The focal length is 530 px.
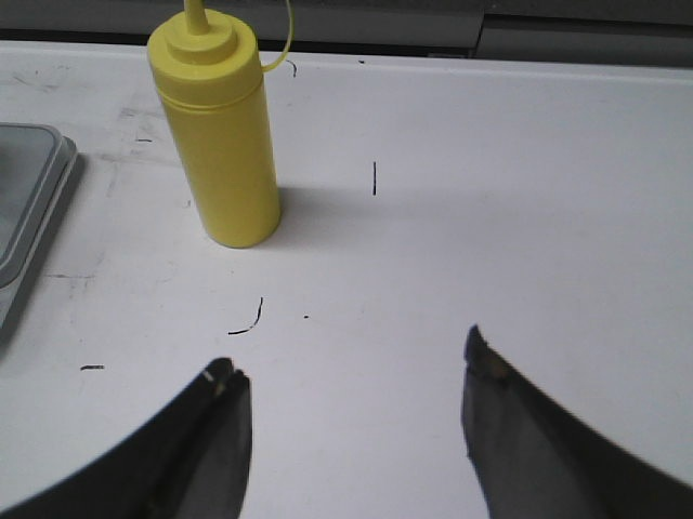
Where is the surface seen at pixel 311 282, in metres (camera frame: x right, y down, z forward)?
(-0.024, 0.027, 0.402)

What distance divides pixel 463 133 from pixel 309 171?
5.88 inches

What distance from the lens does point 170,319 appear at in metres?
0.382

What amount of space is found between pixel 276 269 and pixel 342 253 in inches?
2.08

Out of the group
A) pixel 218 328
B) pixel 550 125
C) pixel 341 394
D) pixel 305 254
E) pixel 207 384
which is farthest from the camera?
pixel 550 125

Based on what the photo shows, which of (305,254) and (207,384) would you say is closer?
(207,384)

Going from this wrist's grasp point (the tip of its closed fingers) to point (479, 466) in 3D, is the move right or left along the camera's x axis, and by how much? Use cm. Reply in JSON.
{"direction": "right", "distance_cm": 2.3}

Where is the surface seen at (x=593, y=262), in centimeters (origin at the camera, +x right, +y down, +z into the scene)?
(19.4, 1.2, 41.5)

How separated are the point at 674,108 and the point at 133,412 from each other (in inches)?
21.29

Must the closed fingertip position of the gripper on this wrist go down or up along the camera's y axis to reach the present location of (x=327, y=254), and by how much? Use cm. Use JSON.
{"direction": "up", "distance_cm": 2.6}

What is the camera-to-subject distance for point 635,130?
1.637ft

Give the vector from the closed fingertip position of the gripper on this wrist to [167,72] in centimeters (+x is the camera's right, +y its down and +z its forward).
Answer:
(-9.6, -12.5, 16.9)

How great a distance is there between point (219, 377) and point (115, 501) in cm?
3.5

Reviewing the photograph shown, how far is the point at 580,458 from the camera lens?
72mm

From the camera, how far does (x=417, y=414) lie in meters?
0.348

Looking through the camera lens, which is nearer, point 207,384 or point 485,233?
point 207,384

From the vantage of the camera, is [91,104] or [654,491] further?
[91,104]

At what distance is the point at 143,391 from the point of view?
1.157 ft

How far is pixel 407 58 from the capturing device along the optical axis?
55.0 centimetres

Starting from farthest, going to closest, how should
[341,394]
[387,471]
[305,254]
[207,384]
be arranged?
[305,254] → [341,394] → [387,471] → [207,384]

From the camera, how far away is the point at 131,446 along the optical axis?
0.257 feet

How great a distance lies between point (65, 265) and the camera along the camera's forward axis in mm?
403

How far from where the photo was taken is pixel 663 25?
519 millimetres

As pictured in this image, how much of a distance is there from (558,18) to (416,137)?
185mm

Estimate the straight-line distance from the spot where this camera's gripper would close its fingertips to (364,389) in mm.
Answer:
248

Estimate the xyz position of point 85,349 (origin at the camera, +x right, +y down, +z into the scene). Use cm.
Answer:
(-17.6, 7.0, 36.7)

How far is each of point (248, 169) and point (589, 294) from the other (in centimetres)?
26.5
